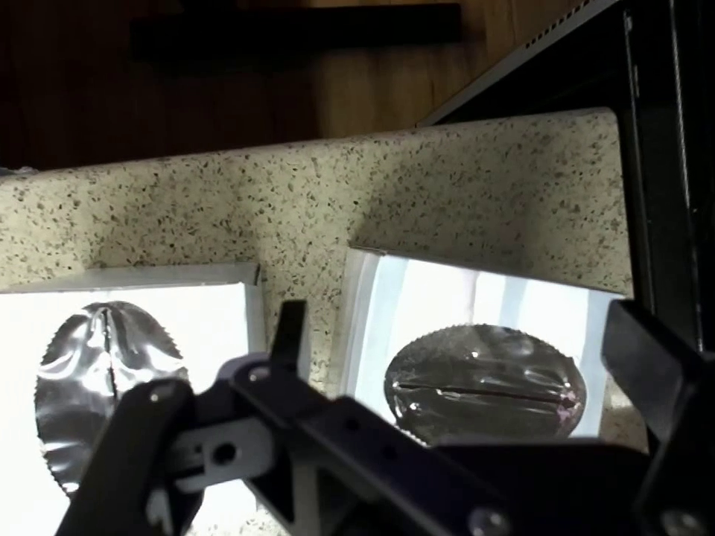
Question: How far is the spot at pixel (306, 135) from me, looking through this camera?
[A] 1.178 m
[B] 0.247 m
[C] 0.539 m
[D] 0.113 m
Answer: [A] 1.178 m

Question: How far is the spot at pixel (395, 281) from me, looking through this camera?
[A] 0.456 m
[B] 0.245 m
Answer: [B] 0.245 m

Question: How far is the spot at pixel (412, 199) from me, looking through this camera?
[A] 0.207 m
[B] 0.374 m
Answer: [B] 0.374 m

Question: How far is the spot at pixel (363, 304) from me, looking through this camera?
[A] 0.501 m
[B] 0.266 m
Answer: [B] 0.266 m

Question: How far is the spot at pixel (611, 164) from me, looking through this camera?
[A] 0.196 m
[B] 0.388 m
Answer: [B] 0.388 m

